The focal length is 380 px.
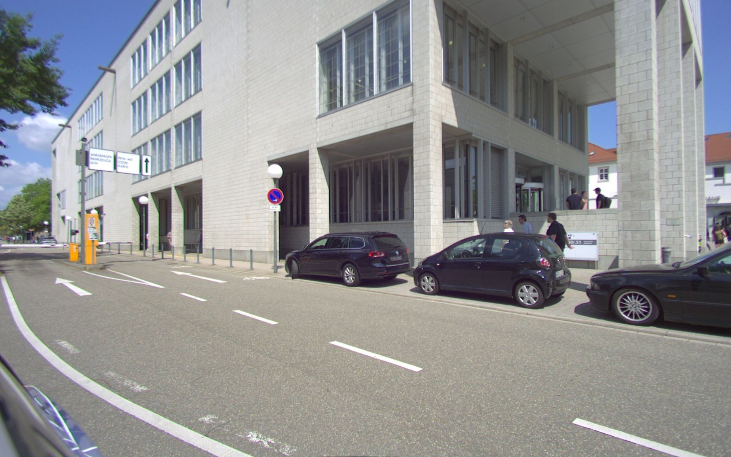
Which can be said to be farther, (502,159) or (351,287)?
(502,159)

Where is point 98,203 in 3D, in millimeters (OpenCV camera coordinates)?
(-30409, -2677, 44183)

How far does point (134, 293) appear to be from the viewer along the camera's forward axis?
386 inches

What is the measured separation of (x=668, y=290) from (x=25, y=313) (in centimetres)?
1128

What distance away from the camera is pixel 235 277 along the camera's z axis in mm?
13932

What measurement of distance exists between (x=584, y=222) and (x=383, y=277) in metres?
8.23

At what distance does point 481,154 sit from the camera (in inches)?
544

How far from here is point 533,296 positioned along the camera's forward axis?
7.36 meters

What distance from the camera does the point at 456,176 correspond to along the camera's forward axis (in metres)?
13.8

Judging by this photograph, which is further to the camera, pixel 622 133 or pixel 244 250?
pixel 244 250

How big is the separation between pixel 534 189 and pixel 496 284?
13096 mm

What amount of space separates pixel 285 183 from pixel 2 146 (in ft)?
58.0

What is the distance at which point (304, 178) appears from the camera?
2188 cm

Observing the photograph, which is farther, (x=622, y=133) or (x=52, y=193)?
(x=52, y=193)

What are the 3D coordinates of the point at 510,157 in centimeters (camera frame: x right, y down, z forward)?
(610, -274, 1541)

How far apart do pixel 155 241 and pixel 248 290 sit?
80.8 feet

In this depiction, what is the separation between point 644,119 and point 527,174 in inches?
499

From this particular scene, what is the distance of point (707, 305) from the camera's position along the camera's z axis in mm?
5487

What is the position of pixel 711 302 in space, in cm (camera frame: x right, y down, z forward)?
(500, 104, 539)

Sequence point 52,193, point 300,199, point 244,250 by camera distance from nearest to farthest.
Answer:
point 244,250 → point 300,199 → point 52,193

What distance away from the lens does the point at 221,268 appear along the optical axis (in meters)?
17.5

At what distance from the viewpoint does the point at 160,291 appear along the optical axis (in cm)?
1030

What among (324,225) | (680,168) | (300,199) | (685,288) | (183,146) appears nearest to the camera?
(685,288)
